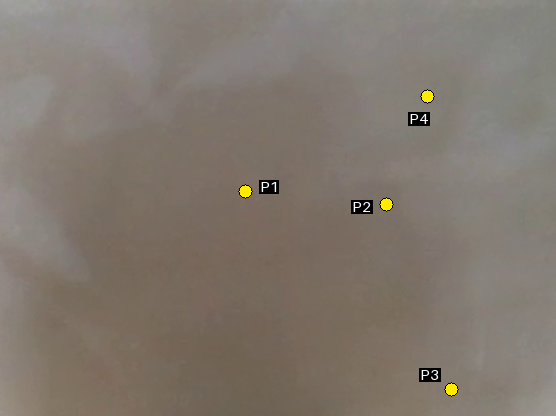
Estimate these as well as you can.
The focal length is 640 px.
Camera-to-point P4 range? 3.3 inches
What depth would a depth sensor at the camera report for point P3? 3.5 inches
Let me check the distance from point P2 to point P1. 0.7 inches
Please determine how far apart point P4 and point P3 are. 1.6 inches
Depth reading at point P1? 3.2 inches
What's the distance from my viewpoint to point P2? 3.3 inches
